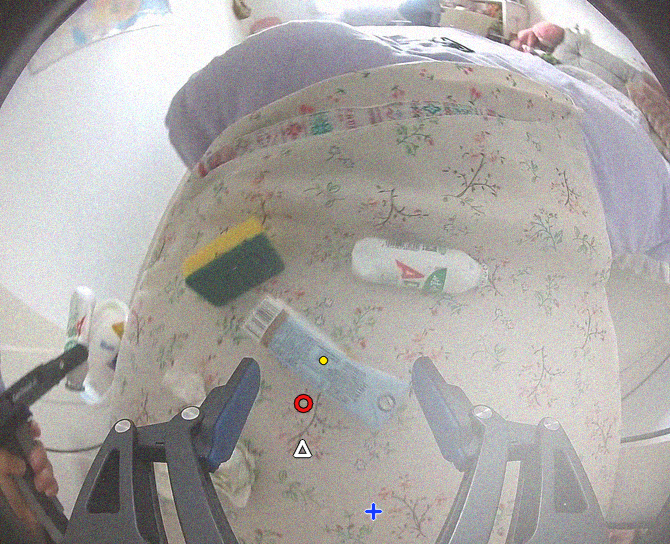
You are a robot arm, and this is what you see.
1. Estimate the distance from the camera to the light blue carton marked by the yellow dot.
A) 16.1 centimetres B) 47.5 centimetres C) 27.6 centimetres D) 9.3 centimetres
A) 16.1 centimetres
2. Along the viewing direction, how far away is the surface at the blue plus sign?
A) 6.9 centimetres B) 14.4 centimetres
B) 14.4 centimetres
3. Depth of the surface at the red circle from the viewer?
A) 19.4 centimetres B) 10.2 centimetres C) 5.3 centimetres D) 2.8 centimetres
A) 19.4 centimetres
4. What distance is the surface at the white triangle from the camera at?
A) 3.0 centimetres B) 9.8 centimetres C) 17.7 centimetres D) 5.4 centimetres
C) 17.7 centimetres
